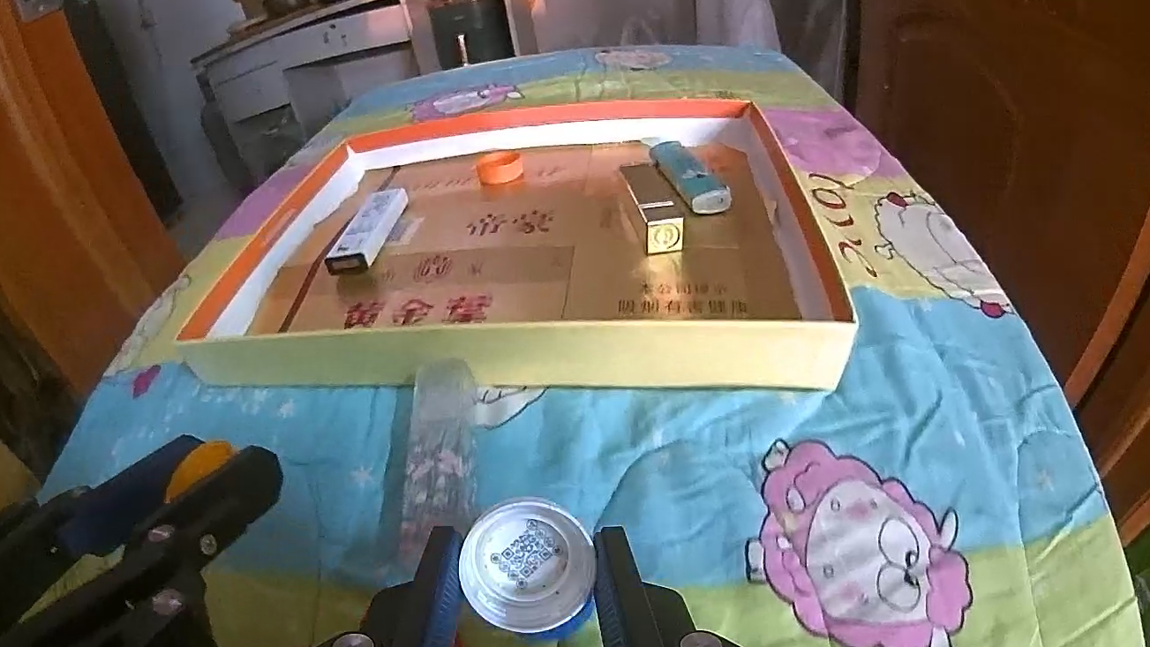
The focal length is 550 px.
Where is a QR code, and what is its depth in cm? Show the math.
Position in the image: (528, 571)
Opposite edges: (506, 574), (550, 530)
Apparent size = sqrt((550 - 506)**2 + (574 - 530)**2) = 62 px
True size ~ 1.4 cm
Distance from the camera = focal length * true size / apparent size = 550 * 1.4 / 62 = 12.4 cm
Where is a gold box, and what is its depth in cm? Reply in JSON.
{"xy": [656, 209], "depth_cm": 24.0}
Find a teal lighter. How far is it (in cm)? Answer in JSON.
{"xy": [686, 176], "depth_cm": 27.1}
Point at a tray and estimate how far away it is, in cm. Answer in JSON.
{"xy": [525, 349], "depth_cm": 19.3}
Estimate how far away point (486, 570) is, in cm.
11.4
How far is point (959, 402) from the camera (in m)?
0.168
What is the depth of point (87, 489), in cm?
12.1
